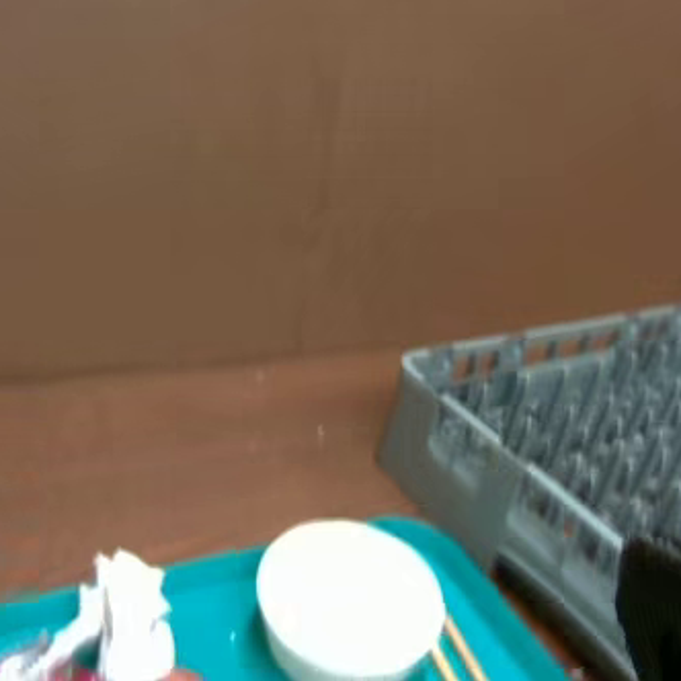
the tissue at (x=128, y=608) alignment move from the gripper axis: left by 10.1 centimeters, then down by 24.9 centimeters
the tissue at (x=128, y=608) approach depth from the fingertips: 20.1 centimeters
